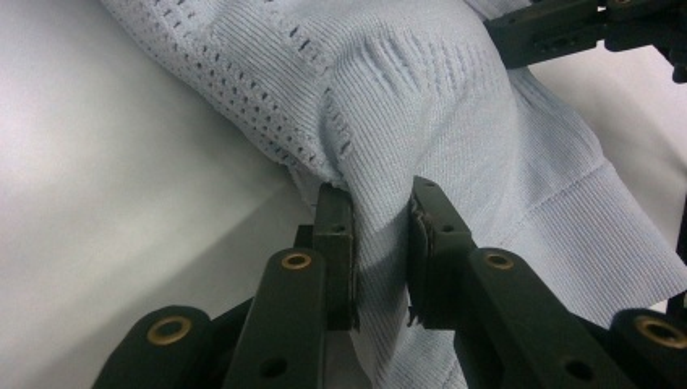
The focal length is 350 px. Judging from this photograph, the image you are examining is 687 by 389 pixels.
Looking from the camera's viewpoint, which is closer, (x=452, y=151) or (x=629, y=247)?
(x=452, y=151)

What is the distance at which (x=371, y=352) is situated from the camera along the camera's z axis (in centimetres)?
9.1

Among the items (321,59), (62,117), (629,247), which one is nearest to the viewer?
(321,59)

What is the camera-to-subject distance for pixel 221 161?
0.124 metres

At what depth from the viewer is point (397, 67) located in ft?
0.307

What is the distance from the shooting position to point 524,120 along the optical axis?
162mm

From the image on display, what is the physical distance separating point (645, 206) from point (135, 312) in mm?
268

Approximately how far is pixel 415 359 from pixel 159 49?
11.0 cm

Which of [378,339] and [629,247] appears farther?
[629,247]

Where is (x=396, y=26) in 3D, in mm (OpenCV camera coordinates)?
(14, -46, 96)

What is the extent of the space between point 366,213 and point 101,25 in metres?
0.121

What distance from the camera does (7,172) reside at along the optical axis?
0.099 m

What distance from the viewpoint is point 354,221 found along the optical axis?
88 millimetres

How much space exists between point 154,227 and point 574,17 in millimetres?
182

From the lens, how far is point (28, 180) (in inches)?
3.93

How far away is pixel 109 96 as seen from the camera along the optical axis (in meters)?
0.117

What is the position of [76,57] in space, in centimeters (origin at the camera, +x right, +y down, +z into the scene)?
(-9.1, -4.7, 11.8)

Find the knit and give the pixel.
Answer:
(422, 98)
